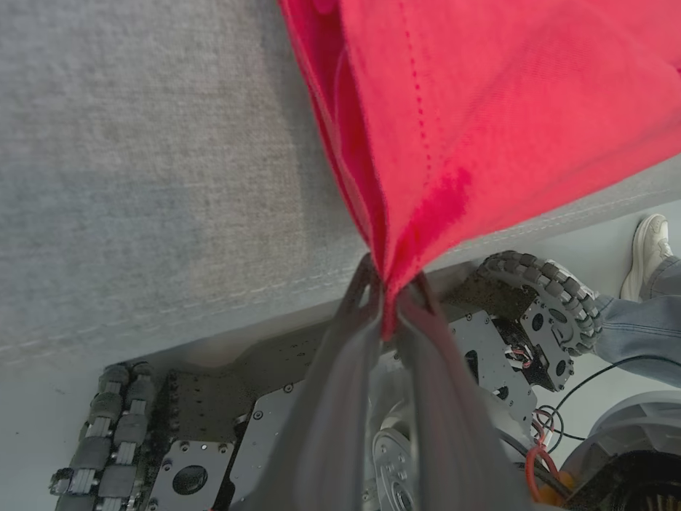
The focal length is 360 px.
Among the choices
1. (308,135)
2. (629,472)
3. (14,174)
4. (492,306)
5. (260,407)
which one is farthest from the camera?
(492,306)

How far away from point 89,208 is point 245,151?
39mm

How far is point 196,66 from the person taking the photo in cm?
8.7

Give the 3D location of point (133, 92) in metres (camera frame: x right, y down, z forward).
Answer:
(-0.047, -0.037, 0.083)

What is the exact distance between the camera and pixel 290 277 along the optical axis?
0.398ft

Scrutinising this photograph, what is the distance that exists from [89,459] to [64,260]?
0.696ft

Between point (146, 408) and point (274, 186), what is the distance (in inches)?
9.73

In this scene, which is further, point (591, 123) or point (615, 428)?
point (615, 428)

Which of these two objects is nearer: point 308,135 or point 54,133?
point 54,133

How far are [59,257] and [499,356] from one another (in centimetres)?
48.9

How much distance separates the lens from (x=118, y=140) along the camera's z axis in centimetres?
8.6

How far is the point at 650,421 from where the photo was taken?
20.7cm

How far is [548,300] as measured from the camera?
456 millimetres

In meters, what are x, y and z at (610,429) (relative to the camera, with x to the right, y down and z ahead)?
(0.188, 0.123, 0.230)

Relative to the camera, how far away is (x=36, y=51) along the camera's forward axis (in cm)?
7.4

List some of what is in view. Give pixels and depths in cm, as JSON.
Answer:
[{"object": "white shoe", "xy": [648, 247], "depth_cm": 80.7}]

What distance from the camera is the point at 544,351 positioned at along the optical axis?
473 millimetres

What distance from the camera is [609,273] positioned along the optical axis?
2.638 feet
